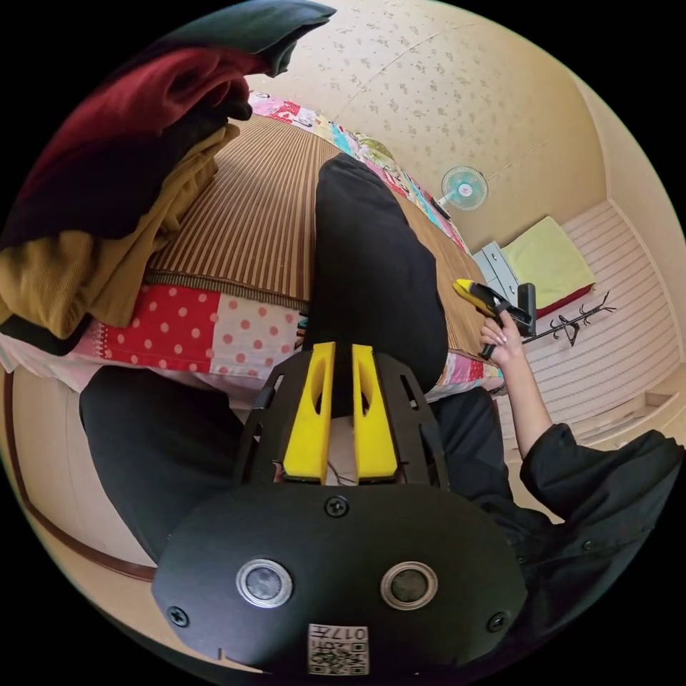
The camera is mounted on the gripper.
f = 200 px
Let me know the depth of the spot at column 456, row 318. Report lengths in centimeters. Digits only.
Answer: 56.6
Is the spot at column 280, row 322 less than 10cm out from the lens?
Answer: no
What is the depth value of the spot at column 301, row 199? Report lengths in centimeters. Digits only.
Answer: 31.2
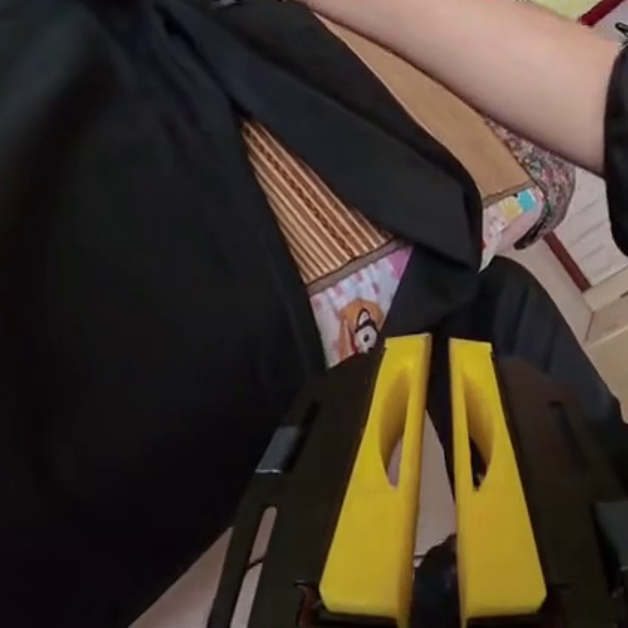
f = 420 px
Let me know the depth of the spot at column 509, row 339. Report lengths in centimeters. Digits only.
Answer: 49.4
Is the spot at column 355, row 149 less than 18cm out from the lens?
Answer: no
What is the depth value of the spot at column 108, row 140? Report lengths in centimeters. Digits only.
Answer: 28.7
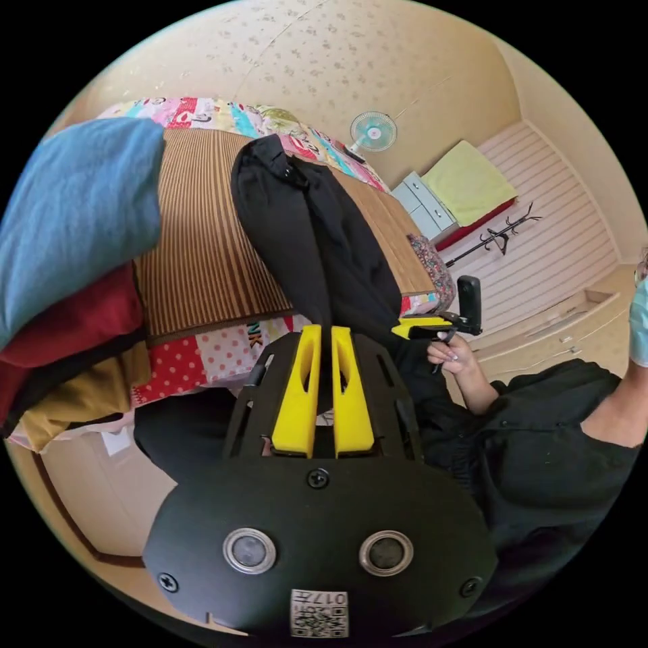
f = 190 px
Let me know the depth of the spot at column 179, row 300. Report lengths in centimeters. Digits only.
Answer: 25.3
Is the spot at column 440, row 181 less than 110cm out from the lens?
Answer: no
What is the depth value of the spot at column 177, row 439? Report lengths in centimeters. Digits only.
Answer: 19.2
